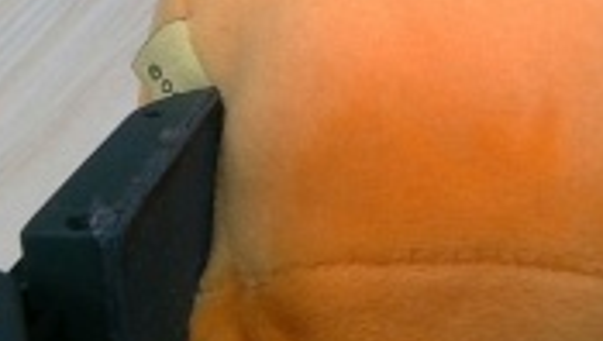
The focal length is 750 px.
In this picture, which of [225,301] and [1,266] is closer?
[225,301]

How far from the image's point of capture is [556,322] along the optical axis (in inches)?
3.20

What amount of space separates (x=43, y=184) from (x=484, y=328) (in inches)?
6.85

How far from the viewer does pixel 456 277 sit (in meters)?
0.082

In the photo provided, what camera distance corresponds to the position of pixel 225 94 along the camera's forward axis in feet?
0.314

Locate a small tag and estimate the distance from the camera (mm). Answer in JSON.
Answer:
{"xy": [170, 60], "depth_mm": 101}

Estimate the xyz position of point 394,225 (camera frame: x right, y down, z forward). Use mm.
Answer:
(10, 6, 84)

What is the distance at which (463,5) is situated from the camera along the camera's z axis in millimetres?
85

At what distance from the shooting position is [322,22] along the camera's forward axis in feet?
0.288

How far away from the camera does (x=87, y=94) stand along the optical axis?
0.246m

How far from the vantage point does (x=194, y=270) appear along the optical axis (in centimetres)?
9.0

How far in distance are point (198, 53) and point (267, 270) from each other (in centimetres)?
3.0

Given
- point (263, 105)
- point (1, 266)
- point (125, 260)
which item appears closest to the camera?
point (125, 260)

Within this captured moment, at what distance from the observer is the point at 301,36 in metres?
0.089

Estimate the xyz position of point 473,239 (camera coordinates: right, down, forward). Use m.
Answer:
(0.019, 0.008, 0.082)

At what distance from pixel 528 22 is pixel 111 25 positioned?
203 mm

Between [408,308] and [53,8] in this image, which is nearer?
[408,308]

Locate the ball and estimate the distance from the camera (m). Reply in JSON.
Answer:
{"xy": [466, 22], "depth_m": 0.084}
